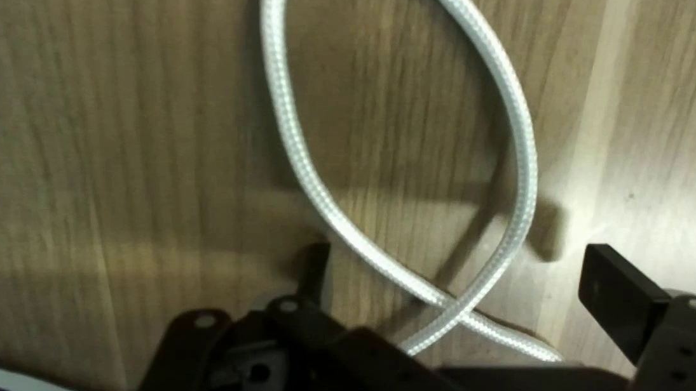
From this vantage point, how far off is the point at (201, 146)?
Answer:
Approximately 5.7 inches.
Tell me the distance from the viewpoint to the point at (595, 236).
Answer:
Approximately 6.5 inches.
Would you say the point at (291, 252) sits under 4.3 inches away from the camera? Yes or no?
Answer:
No.
What's the distance to the point at (428, 154) from the camera position?
Answer:
Approximately 5.9 inches.
Give the depth of the point at (555, 292) relative to the camera.
Answer:
Approximately 6.8 inches.
Where along the depth axis is the point at (519, 337), counting from the camera?
Answer:
Approximately 6.8 inches.
